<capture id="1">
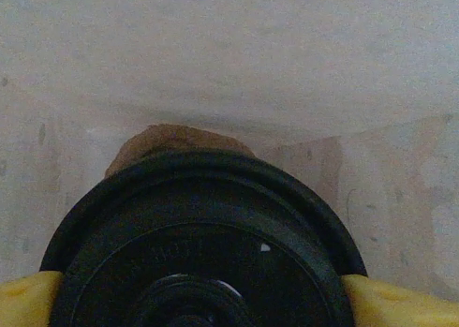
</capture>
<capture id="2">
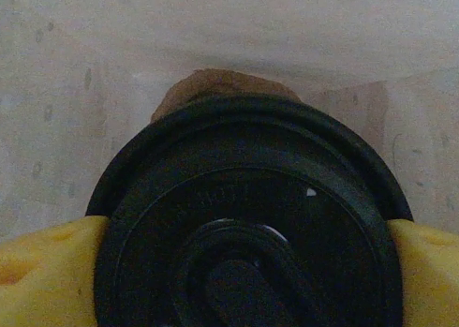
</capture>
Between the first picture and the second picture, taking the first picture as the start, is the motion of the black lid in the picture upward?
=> Yes.
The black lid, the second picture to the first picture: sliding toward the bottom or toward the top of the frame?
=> Toward the bottom.
